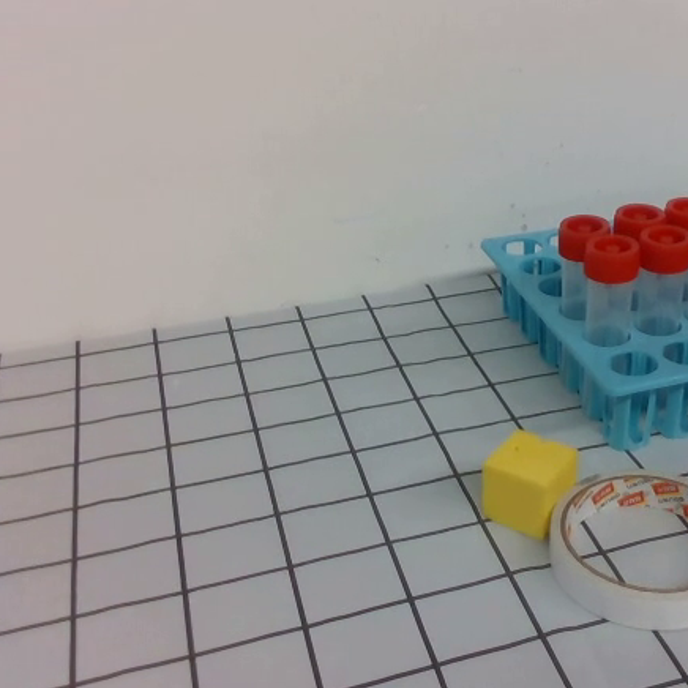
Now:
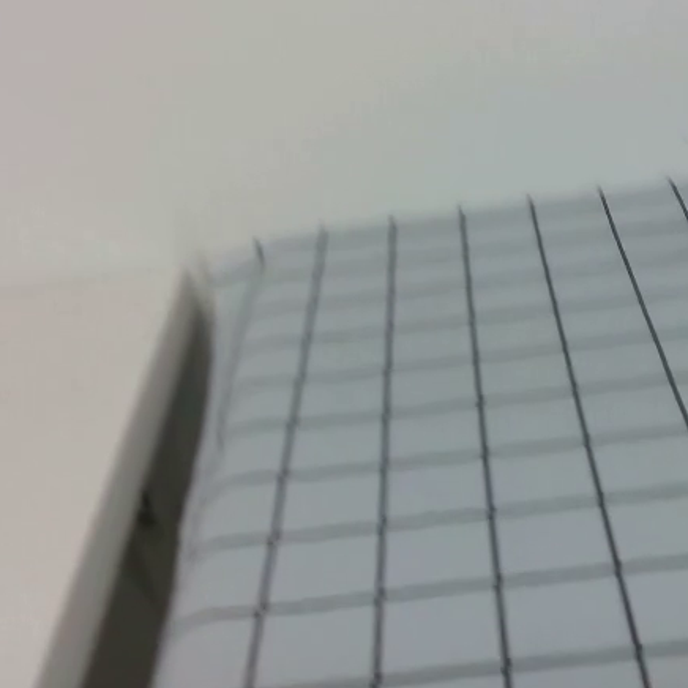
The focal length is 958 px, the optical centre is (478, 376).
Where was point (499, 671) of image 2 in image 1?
out of view
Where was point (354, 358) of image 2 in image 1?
[36, 493]
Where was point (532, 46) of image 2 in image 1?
[220, 168]
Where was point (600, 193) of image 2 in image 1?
[296, 305]
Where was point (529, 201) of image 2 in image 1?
[224, 313]
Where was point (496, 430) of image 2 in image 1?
[195, 560]
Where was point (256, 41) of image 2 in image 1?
out of view
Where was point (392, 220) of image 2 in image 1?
[76, 335]
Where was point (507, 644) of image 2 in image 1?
out of view
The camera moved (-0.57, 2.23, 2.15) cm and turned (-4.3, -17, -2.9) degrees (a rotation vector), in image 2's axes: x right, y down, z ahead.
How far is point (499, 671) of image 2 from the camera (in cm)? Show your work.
Same point in image 1: out of view, so can't triangulate
Estimated depth ≈ 34.6 cm
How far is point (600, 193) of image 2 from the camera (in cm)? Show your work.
Same point in image 1: (296, 305)
Lens distortion: small
With the camera's turn undone = (296, 305) rotated by (4.3, 17, 2.9) degrees = (588, 231)
Parallax in y = 231 − 193 = 38 px
Pixels from centre = 231 − 376 = -145 px
Depth = (focal length × move down − pixels from centre × move ahead) / parallax = (958 × 2.23 − (-145) × 2.15) / 38 = (2136.34 − (-311.75)) / 38 = 2448.09 / 38 = 64.4 cm
